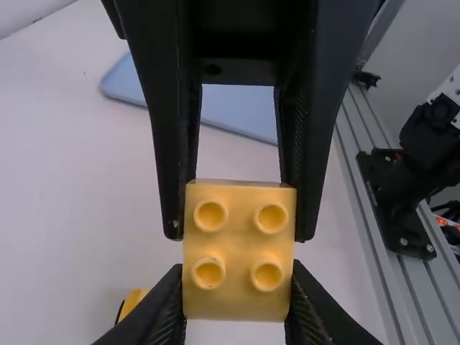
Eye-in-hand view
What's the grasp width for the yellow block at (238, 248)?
3.1 centimeters
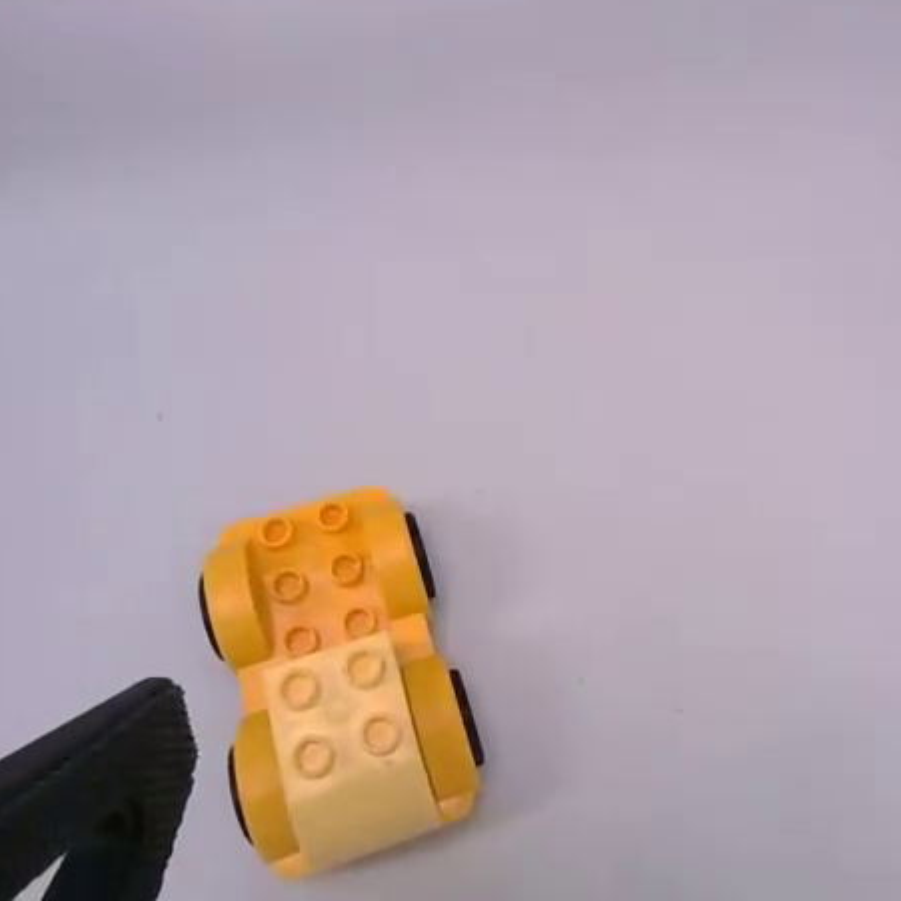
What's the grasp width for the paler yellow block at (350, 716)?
5.0 centimeters
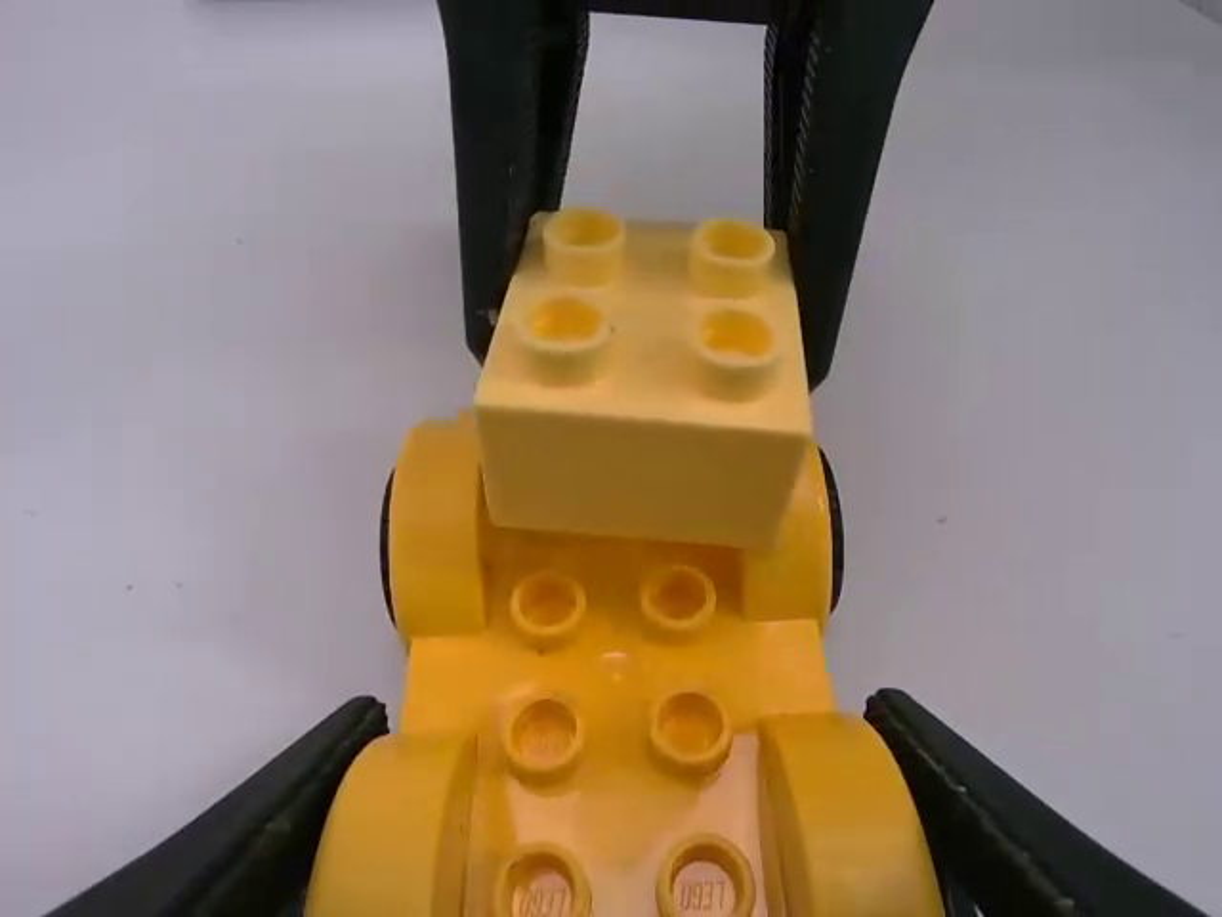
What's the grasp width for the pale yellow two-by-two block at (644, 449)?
3.2 centimeters
